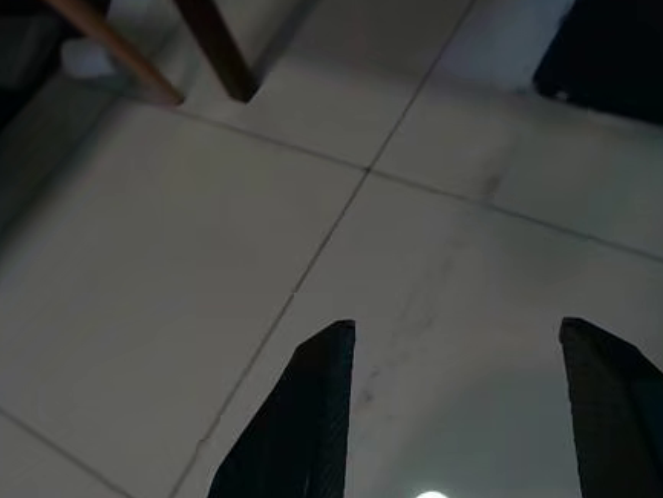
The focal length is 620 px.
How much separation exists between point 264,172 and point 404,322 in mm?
347

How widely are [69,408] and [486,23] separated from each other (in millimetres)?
852

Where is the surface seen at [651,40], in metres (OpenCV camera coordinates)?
(0.478, -0.312, 0.889)

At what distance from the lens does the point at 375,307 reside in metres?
0.815

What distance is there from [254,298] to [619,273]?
1.590ft

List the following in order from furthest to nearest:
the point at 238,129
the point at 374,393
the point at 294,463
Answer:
the point at 238,129 → the point at 374,393 → the point at 294,463

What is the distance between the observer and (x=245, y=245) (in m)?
0.923

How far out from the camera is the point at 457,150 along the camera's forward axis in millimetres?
897

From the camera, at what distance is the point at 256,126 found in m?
1.033

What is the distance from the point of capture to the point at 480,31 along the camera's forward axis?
99.3 centimetres

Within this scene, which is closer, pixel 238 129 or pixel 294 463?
pixel 294 463

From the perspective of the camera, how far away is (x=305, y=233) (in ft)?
2.963

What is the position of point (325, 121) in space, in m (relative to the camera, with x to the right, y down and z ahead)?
(-0.009, -0.202, 0.996)

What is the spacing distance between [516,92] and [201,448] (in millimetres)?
667

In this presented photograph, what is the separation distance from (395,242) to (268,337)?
8.43 inches

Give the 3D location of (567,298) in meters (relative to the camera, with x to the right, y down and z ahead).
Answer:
(0.294, 0.061, 0.749)

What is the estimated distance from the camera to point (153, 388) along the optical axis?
2.809 ft

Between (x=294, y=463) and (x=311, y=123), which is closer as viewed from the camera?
(x=294, y=463)

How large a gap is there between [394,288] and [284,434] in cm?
74.9

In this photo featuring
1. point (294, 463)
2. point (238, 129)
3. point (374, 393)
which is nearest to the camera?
point (294, 463)

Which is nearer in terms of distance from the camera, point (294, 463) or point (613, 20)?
point (294, 463)

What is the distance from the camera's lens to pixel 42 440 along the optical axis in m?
0.874

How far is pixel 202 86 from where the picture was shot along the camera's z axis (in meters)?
1.119
